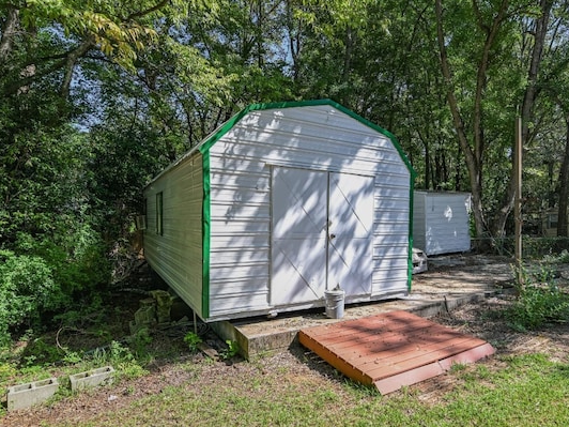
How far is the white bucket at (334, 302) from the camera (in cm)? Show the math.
Edges: (334, 289), (334, 319)
True size ≈ 40.7 cm
Apparent size = 319 - 289 = 30 px
Focal length ≈ 350 px
Distance = focal length · true size / apparent size = 350 · 40.7 / 30 = 474.8 cm
